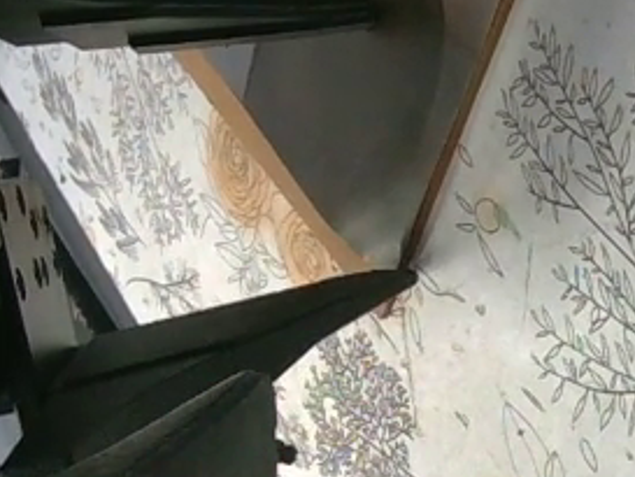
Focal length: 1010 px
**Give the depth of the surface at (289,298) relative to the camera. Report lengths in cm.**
21.9 cm

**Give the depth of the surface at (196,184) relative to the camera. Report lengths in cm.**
34.5 cm

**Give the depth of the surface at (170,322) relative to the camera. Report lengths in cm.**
21.6 cm

